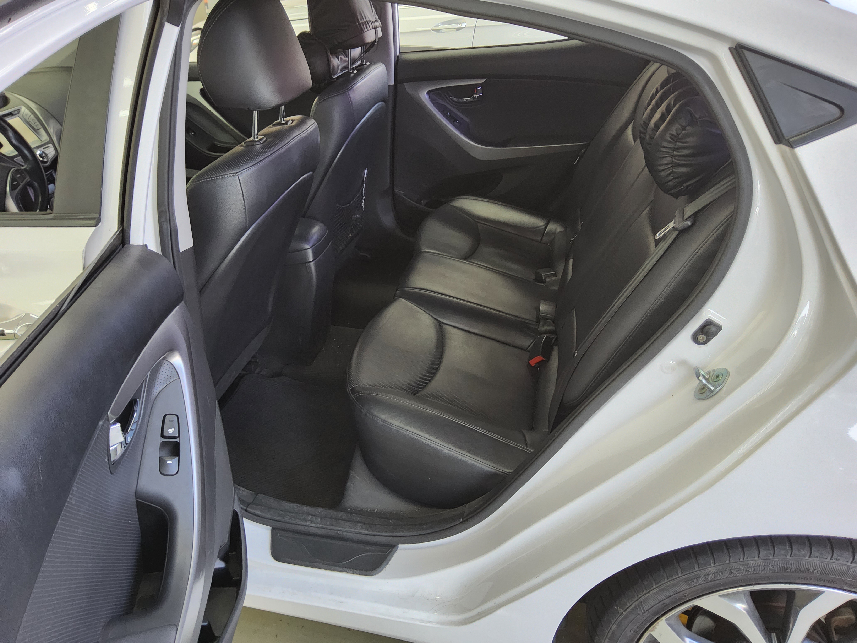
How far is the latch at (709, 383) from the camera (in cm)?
90.7
